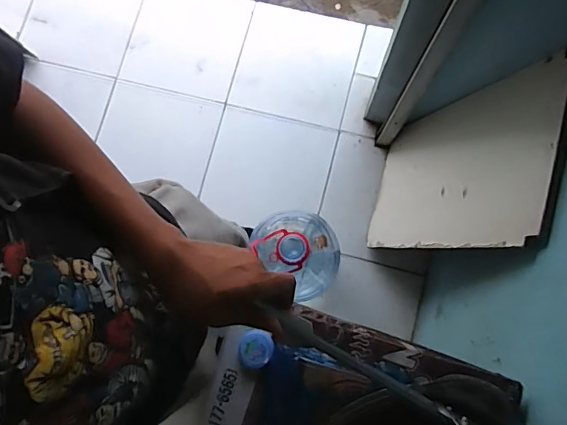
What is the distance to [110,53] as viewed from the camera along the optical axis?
1557 mm

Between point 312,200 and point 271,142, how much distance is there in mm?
237

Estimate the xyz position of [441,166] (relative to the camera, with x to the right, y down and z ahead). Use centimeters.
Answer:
(40.7, -11.7, 115.9)

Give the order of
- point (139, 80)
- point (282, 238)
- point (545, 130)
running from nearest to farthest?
point (545, 130), point (282, 238), point (139, 80)

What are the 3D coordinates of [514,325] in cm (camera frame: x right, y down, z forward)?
(43.2, 21.1, 84.7)

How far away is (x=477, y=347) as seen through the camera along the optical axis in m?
0.98

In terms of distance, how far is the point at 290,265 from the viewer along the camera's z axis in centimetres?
101.1

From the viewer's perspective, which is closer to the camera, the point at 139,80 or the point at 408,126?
the point at 408,126

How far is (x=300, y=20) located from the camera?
5.161 feet

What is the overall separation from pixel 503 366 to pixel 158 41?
141.9 cm

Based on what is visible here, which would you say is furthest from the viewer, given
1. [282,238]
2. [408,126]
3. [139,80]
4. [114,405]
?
[139,80]

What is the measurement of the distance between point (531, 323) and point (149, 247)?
27.59 inches

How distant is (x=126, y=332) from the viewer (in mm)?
382

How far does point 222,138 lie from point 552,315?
3.587 feet

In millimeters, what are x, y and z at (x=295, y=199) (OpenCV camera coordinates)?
(41, -45, 1510)

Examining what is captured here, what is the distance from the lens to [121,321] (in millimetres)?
377

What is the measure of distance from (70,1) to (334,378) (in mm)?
1597

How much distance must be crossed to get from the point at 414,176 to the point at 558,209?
0.53 meters

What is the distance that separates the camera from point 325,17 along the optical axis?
1.57 meters

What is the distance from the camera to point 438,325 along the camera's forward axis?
3.940 ft

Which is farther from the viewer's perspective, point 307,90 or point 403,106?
point 307,90

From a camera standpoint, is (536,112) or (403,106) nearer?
(536,112)

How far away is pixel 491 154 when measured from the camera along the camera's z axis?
1.00 m
